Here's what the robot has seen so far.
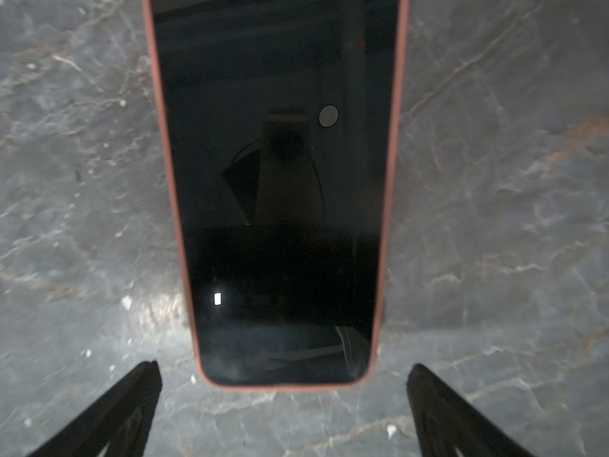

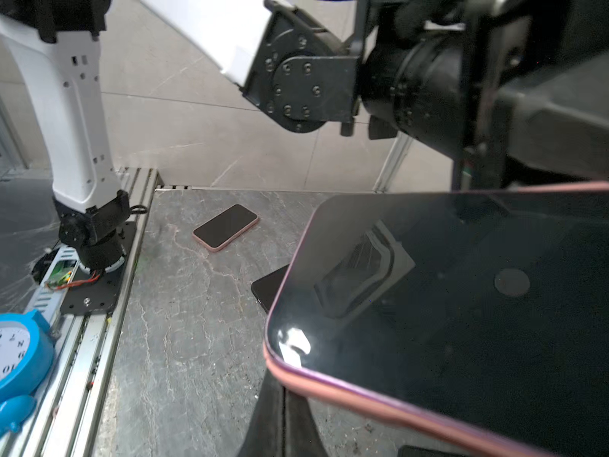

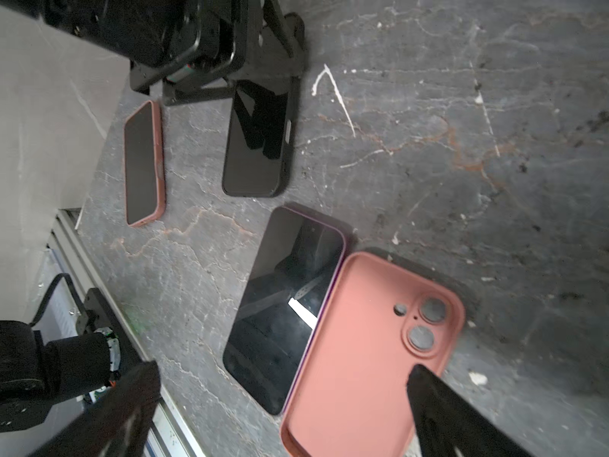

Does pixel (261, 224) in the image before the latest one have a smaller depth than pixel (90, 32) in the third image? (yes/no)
no
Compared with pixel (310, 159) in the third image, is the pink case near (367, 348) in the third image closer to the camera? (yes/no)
yes
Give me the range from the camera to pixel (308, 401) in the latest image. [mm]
190
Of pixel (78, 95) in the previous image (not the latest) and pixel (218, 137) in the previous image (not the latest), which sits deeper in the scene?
pixel (218, 137) in the previous image (not the latest)
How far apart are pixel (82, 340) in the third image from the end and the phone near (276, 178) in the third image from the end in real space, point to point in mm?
109
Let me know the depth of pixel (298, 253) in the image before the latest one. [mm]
104
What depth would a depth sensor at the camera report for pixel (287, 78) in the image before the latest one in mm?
168
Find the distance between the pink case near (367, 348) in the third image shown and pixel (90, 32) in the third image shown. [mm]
235
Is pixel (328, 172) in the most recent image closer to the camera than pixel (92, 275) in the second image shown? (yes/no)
yes
